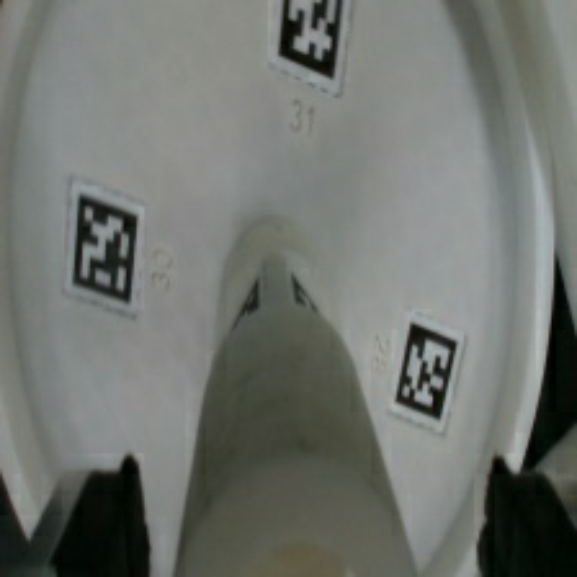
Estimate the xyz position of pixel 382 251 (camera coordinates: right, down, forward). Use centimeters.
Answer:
(3.4, -0.7, 15.4)

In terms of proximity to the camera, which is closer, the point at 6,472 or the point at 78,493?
the point at 78,493

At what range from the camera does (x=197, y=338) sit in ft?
0.51

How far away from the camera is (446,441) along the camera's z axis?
0.556 ft

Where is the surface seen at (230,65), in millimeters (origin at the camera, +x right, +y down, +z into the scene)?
(-21, -42, 139)

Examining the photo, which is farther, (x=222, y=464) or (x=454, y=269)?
(x=454, y=269)

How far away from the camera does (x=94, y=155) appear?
140 millimetres

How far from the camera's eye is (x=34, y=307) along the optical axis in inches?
5.78

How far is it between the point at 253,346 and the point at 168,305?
75mm

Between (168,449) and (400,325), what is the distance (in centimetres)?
9.6

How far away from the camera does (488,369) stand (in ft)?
0.54

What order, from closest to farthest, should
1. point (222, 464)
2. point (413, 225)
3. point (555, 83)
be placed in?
point (222, 464)
point (555, 83)
point (413, 225)

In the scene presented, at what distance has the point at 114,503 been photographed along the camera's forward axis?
77 mm

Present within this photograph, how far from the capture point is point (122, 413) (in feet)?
0.52

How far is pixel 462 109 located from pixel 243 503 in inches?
4.84

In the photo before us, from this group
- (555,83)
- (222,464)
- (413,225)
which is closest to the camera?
(222,464)

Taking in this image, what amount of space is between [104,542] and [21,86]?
10.1 cm

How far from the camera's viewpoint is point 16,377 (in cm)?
14.7

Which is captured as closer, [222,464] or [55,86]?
[222,464]

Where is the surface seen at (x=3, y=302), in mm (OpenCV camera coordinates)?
(-100, 4, 142)

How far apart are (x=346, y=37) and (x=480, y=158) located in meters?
0.06

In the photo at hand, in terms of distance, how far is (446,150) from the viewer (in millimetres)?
149

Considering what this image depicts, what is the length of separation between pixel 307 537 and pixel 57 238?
0.401 feet
